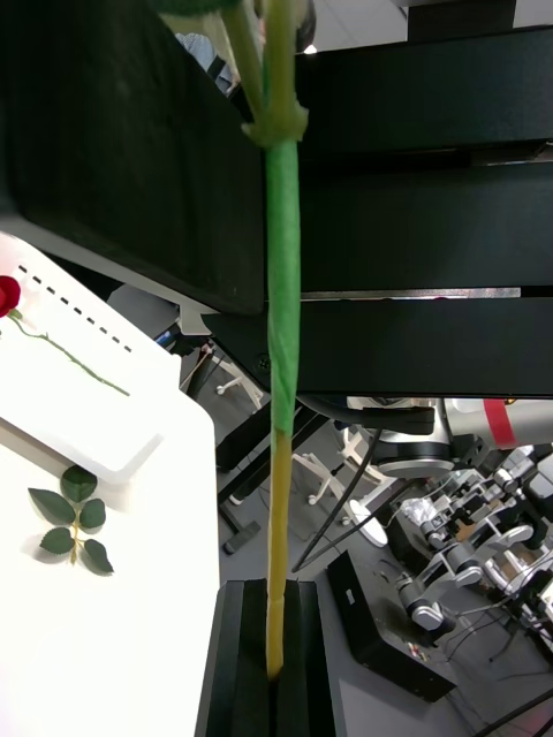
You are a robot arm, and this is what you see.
[request] What depth does the camera see pixel (227, 567) at in cm? Roughly is fine.
[reply] Approx. 200cm
[request] What depth does the camera see pixel (386, 652) at in cm? Roughly is fine.
[reply] Approx. 218cm
[request] What depth does the camera see pixel (149, 367) at in cm? Roughly is fine.
[reply] Approx. 78cm
[request] What depth does the camera see pixel (98, 594) at in cm? Roughly is fine.
[reply] Approx. 46cm
[request] What depth does the camera see pixel (415, 669) at in cm? Roughly is fine.
[reply] Approx. 226cm
